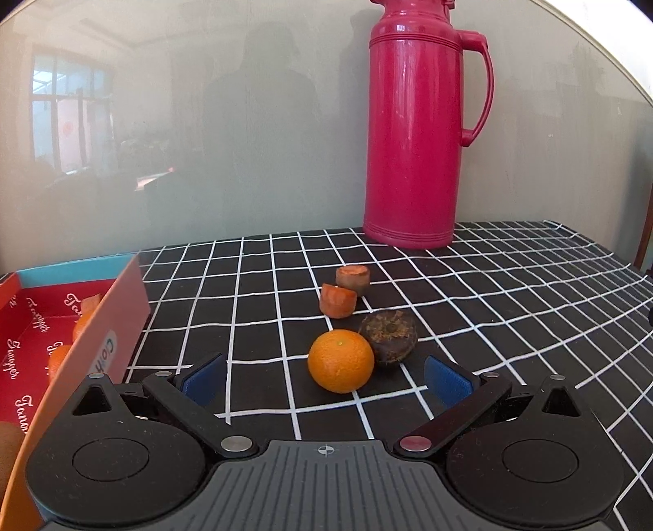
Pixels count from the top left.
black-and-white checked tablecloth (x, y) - (509, 294)
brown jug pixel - No brown jug in view
